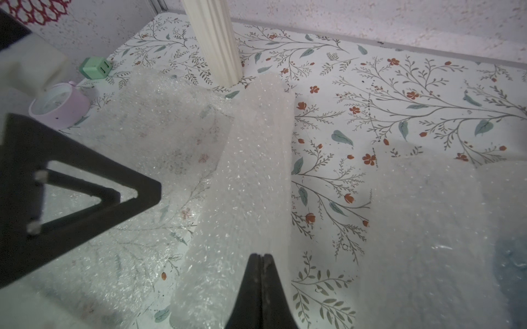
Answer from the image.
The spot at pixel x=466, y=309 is 0.075 metres above the table.
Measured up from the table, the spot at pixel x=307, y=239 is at 0.000 metres.
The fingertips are 0.127 metres off the table.
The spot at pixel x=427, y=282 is 0.072 metres above the table.
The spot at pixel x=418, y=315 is 0.072 metres above the table.
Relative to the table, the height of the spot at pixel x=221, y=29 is 0.092 metres.
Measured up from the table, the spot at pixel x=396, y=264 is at 0.062 metres.
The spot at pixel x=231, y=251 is 0.079 metres above the table.
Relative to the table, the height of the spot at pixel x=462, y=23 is 0.020 metres.
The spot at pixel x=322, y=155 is 0.000 metres above the table.
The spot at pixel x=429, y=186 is 0.067 metres above the table.
